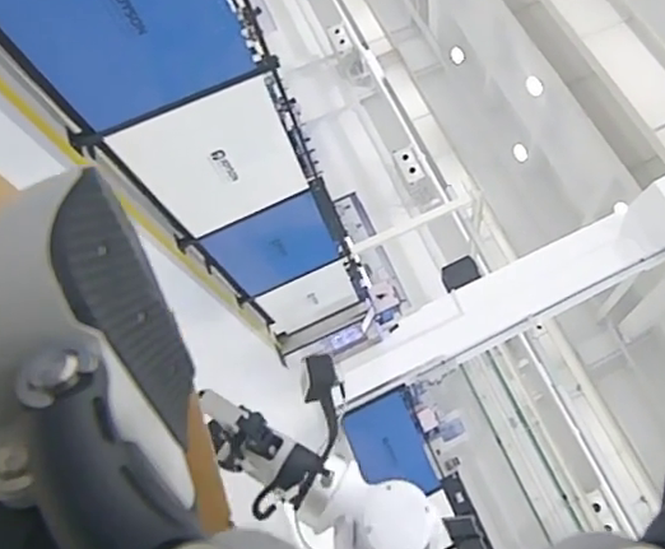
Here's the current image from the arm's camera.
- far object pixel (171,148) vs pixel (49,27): Pixel (171,148)
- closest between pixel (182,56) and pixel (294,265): Pixel (182,56)
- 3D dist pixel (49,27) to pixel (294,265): 3.26 meters
